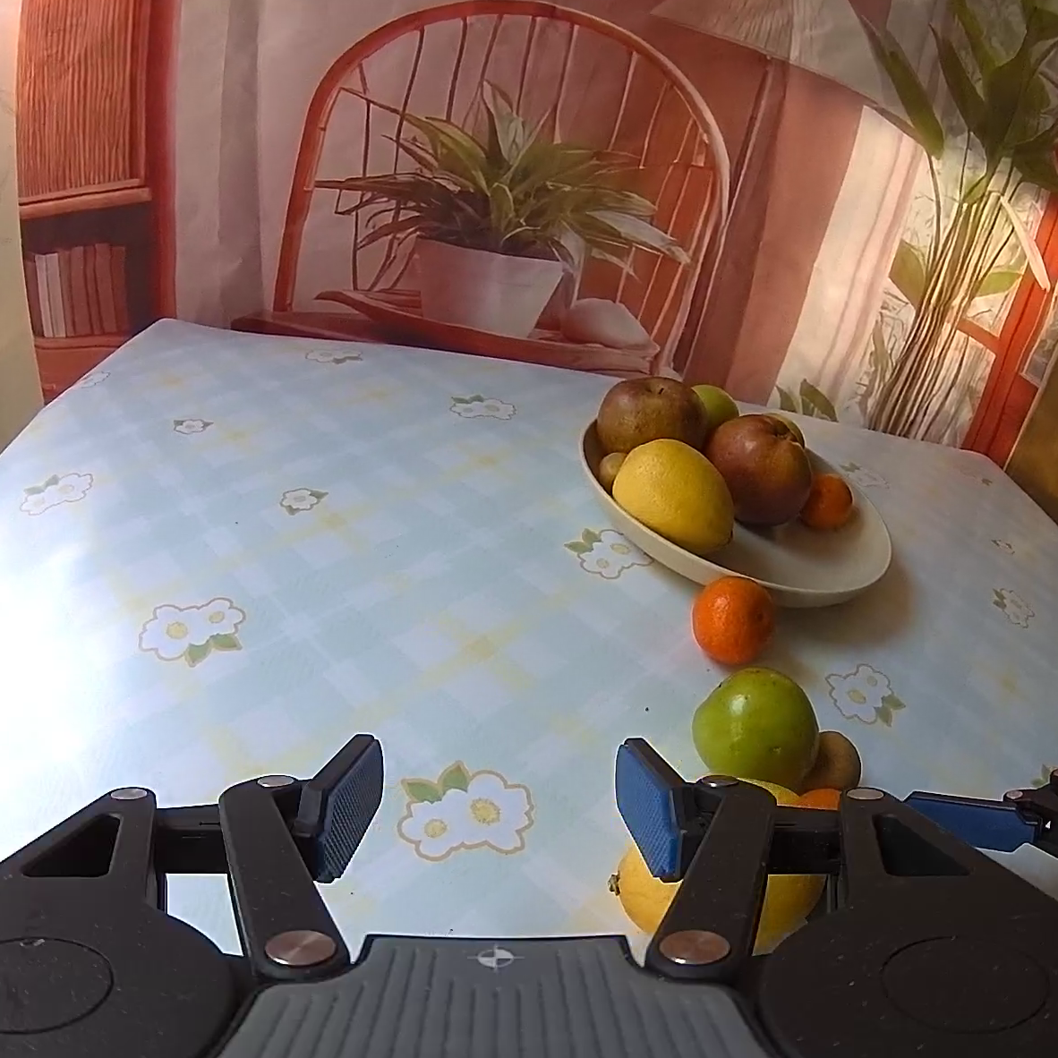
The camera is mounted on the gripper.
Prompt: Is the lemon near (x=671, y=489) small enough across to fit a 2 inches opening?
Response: no

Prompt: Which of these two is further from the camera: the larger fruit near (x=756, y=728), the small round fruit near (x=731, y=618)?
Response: the small round fruit

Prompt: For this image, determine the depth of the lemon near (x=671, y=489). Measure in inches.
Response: approx. 12.0 inches

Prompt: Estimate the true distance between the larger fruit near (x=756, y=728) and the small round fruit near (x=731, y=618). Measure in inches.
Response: approx. 2.6 inches

